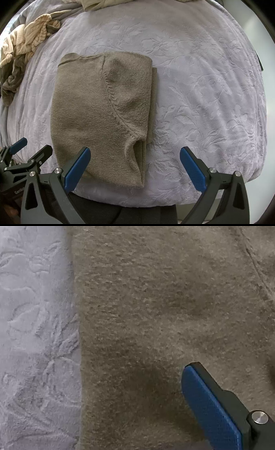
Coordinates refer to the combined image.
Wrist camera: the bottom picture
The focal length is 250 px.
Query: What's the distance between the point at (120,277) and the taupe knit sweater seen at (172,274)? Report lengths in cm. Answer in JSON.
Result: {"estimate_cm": 3.7}
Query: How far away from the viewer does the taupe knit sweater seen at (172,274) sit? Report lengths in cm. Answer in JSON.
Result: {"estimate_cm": 16.0}
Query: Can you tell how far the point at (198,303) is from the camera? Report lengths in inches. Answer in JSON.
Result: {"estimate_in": 6.7}
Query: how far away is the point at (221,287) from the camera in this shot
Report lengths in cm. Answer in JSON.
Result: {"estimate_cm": 17.8}
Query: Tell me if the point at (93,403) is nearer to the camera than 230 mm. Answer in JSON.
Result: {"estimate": true}
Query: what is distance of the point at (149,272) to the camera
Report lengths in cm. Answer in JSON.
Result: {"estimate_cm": 15.4}
